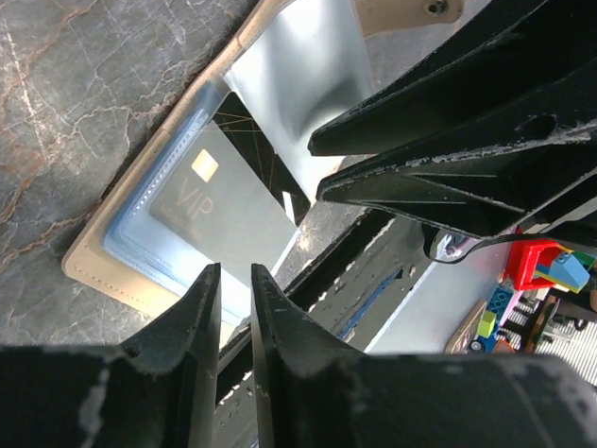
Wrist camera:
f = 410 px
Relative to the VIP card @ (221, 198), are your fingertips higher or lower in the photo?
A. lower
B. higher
A
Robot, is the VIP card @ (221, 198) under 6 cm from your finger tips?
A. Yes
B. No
A
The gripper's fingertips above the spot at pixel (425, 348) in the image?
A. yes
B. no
A
